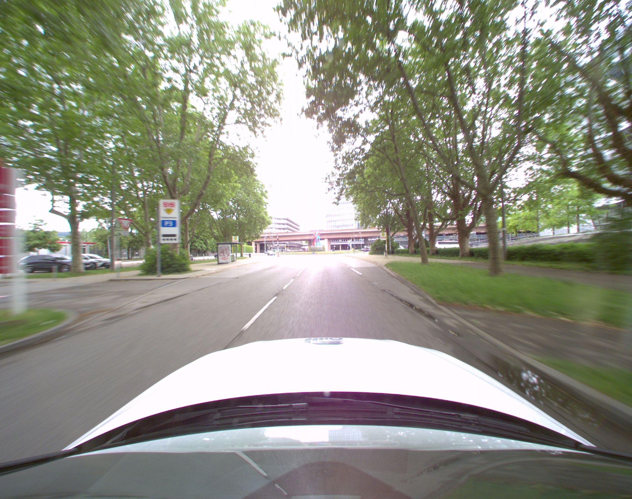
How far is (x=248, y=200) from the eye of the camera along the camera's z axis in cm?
4228

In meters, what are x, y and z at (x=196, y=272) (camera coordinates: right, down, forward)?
(-8.78, 1.72, 16.78)

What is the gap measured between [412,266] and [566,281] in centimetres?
693

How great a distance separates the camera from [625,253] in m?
10.5

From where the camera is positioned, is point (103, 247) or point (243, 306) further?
point (103, 247)

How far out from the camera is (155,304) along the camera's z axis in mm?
7754

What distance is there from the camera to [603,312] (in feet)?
15.8

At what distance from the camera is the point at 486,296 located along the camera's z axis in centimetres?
608

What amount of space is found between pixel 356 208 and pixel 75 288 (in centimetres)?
5053

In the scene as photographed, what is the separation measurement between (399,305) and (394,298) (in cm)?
90

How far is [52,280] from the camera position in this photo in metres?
14.7

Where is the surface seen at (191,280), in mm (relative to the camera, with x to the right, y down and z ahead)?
(-7384, 1836, 13523)

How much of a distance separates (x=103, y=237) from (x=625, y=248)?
59999mm

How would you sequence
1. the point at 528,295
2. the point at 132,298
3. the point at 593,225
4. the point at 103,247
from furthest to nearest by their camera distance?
1. the point at 103,247
2. the point at 593,225
3. the point at 132,298
4. the point at 528,295

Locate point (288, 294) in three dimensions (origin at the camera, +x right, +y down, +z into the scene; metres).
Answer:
(-1.10, 1.55, 8.08)

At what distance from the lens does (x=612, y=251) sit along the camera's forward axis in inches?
433

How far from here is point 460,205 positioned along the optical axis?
965 inches

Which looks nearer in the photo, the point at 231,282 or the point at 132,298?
the point at 132,298

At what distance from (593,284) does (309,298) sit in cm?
927

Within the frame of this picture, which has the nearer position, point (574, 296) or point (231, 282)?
point (574, 296)

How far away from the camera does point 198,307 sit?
6641 mm

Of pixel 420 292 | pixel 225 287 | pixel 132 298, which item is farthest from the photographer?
pixel 225 287

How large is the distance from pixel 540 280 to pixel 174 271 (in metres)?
20.0
